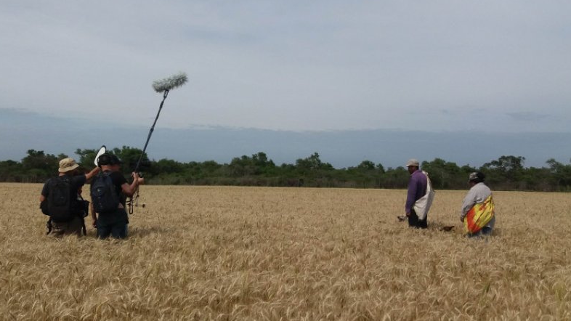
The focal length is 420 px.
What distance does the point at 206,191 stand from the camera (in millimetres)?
36953

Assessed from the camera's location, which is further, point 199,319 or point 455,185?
point 455,185

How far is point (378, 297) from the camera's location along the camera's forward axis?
15.5 ft

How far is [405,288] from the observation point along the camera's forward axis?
5.33 metres

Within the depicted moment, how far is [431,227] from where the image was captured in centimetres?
1200

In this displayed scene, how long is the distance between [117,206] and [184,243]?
153 cm

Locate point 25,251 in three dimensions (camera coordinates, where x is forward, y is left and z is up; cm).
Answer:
(685, 420, -147)

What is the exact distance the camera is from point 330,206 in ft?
69.5

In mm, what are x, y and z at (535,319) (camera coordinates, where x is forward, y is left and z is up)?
(4179, -2520, -1604)

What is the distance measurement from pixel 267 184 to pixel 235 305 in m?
57.0

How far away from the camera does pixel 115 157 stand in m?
8.76

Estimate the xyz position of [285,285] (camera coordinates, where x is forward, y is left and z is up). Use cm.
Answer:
(512, 0, -152)

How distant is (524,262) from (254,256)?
4571 mm

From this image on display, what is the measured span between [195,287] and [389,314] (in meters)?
2.25

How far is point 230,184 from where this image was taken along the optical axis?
60.2 meters

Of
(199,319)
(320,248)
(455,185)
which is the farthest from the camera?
(455,185)

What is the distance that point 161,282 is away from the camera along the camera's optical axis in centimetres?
521

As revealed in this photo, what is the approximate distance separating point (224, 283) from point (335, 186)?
5701 cm

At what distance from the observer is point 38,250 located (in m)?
6.91

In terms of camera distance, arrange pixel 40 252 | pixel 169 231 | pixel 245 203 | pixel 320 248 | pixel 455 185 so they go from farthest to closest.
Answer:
1. pixel 455 185
2. pixel 245 203
3. pixel 169 231
4. pixel 320 248
5. pixel 40 252

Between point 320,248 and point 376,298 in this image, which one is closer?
point 376,298

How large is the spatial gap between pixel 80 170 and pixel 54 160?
72802 millimetres

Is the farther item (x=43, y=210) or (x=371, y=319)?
(x=43, y=210)
